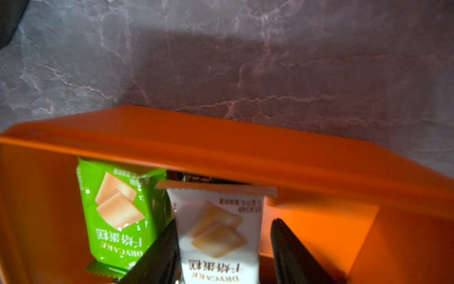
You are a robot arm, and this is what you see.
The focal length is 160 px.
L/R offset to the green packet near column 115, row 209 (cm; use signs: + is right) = -5.8
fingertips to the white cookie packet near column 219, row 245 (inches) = 0.8
